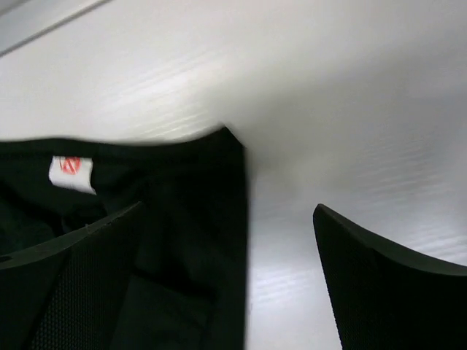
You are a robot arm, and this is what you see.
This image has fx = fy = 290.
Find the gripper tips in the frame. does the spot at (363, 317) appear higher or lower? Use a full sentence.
In the frame, the spot at (363, 317) appears lower than the gripper tips.

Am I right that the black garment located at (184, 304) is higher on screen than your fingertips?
No.

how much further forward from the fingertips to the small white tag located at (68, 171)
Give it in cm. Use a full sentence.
Looking down the gripper's axis, the fingertips are behind the small white tag located at (68, 171) by 4.3 cm.

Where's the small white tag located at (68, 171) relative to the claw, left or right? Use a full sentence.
To center on the small white tag located at (68, 171), the arm must translate left.

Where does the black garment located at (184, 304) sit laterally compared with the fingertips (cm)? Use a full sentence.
Centering the tool tip on the black garment located at (184, 304) calls for a sideways translation of 3.3 cm left.

